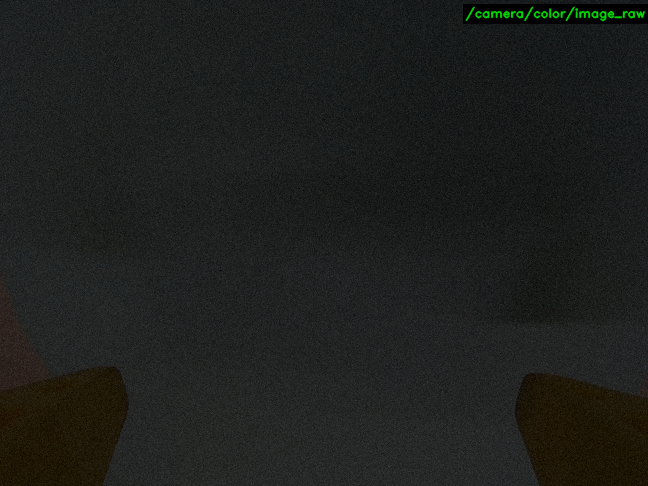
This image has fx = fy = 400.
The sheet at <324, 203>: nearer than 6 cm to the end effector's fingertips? Yes.
